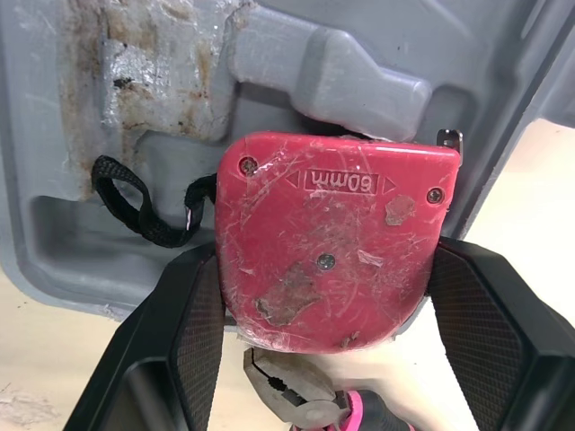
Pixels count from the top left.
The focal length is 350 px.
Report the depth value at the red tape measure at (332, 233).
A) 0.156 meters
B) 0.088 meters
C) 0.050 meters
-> B
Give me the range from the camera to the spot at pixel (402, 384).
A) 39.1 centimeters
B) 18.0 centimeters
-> B
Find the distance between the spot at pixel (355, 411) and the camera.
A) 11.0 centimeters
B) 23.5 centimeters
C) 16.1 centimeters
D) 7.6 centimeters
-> C
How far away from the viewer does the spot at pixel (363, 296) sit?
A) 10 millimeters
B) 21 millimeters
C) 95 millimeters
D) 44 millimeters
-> C
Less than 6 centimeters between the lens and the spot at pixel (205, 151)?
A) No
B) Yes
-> A
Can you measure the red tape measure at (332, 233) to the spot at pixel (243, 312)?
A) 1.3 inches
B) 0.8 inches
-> A
